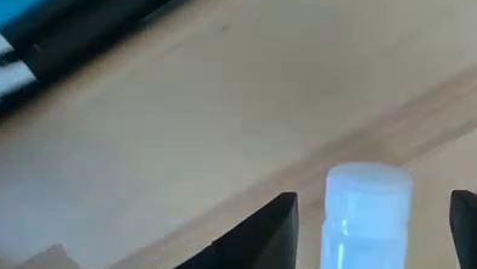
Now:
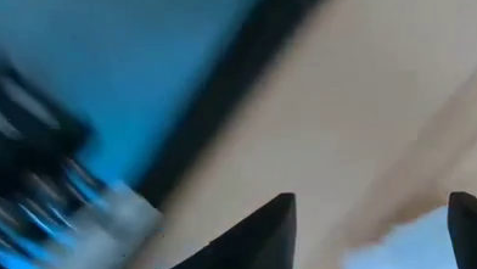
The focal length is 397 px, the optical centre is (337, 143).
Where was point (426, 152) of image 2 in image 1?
[395, 133]
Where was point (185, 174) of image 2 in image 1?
[92, 56]
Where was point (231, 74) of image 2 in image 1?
out of view
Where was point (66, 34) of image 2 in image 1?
out of view
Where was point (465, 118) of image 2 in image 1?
[451, 110]
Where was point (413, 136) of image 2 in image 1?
[388, 110]
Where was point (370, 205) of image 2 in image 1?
[311, 171]
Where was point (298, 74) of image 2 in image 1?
out of view
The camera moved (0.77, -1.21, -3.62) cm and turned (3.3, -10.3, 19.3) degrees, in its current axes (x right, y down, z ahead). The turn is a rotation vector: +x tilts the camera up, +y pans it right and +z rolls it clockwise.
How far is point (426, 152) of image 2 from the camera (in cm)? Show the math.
In image 1: (395, 133)
Lens distortion: small
With the camera's turn undone = (395, 133) rotated by (-3.3, 10.3, -19.3) degrees = (466, 124)
Shift in x = 466 − 426 = 40 px
Pixels from centre = 466 − 337 = 129 px
Depth = (focal length × move right − pixels from centre × move ahead) / shift = (397 × 0.77 − 129 × (-3.62)) / 40 = (305.69 − (-466.98)) / 40 = 772.67 / 40 = 19.3 cm
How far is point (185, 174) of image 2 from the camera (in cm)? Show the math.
In image 1: (92, 56)
Lens distortion: small
With the camera's turn undone = (92, 56) rotated by (-3.3, 10.3, -19.3) degrees = (172, 152)
Shift in y = 152 − 174 = -22 px
Pixels from centre = 152 − 143 = 9 px
Depth = (focal length × move down − pixels from centre × move ahead) / shift = (397 × (-1.21) − 9 × (-3.62)) / (-22) = (-480.37 − (-32.58)) / (-22) = -447.79 / (-22) = 20.4 cm
